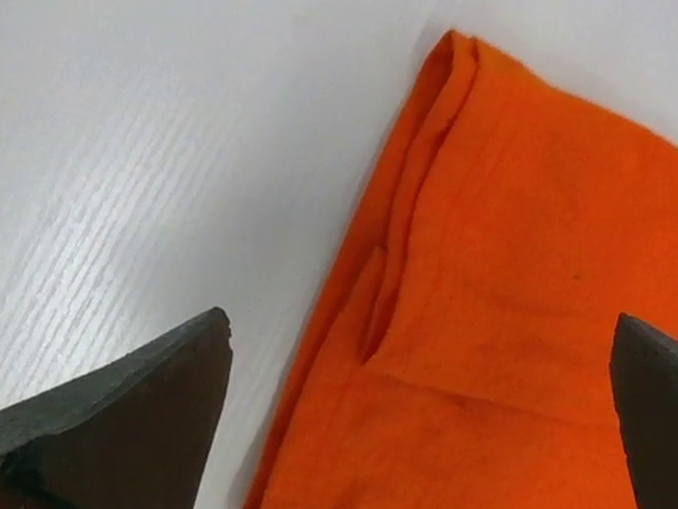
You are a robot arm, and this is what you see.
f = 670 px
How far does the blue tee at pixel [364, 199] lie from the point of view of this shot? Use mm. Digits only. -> Not visible.
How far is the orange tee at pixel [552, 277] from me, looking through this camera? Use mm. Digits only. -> 246
